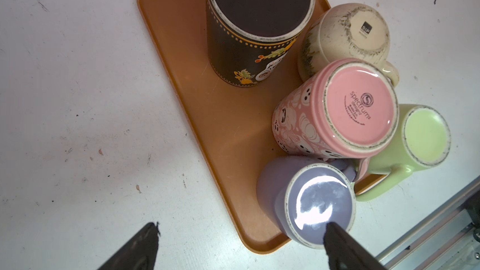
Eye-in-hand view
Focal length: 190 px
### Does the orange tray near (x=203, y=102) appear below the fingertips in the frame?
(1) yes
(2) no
(2) no

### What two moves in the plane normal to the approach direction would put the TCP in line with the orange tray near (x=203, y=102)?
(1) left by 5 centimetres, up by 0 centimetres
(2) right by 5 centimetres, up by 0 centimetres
(1) left by 5 centimetres, up by 0 centimetres

